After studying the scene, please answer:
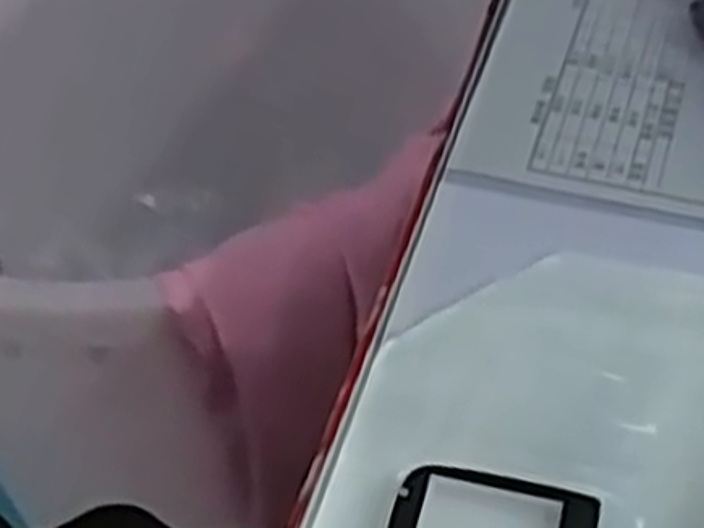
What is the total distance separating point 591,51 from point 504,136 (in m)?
0.06

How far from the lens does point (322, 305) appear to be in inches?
23.94

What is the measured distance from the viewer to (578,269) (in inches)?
14.83

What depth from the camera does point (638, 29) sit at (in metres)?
0.45

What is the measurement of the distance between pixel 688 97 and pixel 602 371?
0.414 ft

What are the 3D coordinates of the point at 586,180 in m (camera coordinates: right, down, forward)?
(0.076, -0.027, 0.403)

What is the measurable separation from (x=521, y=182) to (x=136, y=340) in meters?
0.30

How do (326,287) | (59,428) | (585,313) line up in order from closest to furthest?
(585,313)
(326,287)
(59,428)

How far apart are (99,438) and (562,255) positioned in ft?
1.24

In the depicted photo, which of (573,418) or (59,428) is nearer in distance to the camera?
(573,418)

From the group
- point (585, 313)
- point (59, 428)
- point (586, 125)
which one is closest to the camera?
point (585, 313)

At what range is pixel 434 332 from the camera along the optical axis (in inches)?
14.25

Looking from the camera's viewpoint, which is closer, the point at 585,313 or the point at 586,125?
the point at 585,313

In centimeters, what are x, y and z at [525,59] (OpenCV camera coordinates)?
(6.1, -7.2, 43.5)

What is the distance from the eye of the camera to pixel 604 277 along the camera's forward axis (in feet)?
1.22

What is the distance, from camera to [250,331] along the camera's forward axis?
609mm

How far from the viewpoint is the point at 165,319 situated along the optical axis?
24.84 inches

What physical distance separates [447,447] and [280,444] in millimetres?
316

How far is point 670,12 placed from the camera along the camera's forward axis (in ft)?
1.50

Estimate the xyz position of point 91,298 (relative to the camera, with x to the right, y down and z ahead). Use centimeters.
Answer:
(-13.4, 1.8, 63.5)

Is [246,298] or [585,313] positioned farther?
[246,298]

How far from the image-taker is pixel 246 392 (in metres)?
0.62
